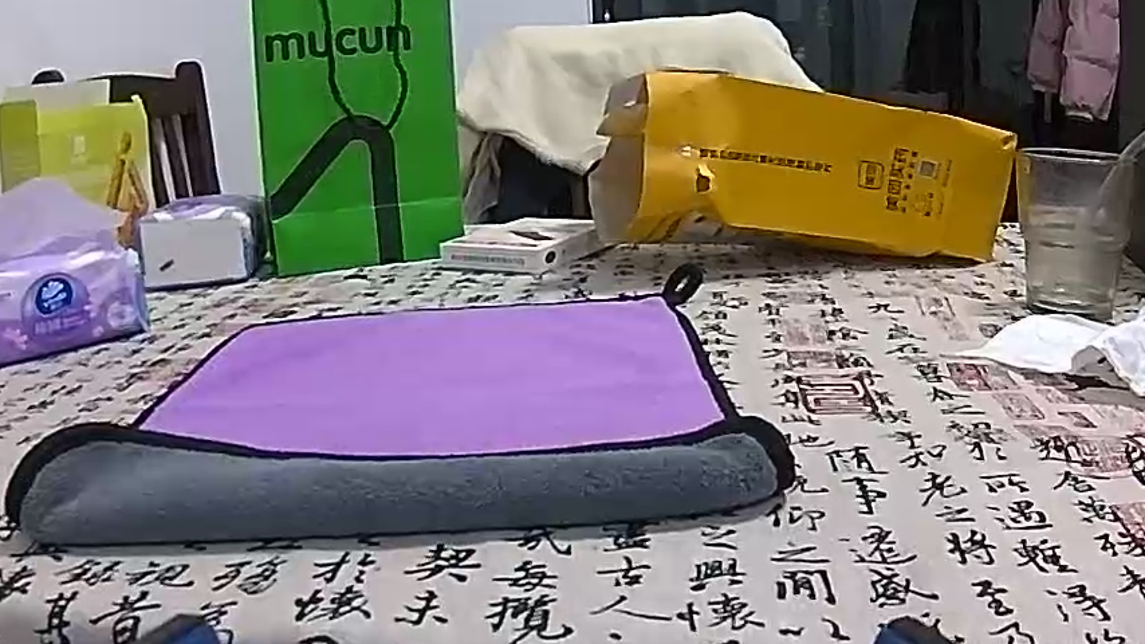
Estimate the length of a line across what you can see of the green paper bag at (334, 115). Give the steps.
Actual size ≈ 17.3 cm
Opposite edges: (259, 121), (454, 108)
Size in pixels = √((454 − 259)² + (121 − 108)²) = 195 px
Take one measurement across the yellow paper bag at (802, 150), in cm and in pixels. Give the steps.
Actual size ≈ 11.2 cm
Opposite edges: (798, 238), (805, 92)
Size in pixels = √((805 − 798)² + (238 − 92)²) = 146 px
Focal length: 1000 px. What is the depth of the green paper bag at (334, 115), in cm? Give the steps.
Depth = focal length × actual size ÷ size in pixels = 1000 × 17.3 ÷ 195 = 88.7 cm
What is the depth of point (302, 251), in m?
0.854
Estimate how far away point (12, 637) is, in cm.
30.5
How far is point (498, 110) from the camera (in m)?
1.681
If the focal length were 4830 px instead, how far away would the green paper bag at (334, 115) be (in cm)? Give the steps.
Depth = focal length × actual size ÷ size in pixels = 4830 × 17.3 ÷ 195 = 428.5 cm
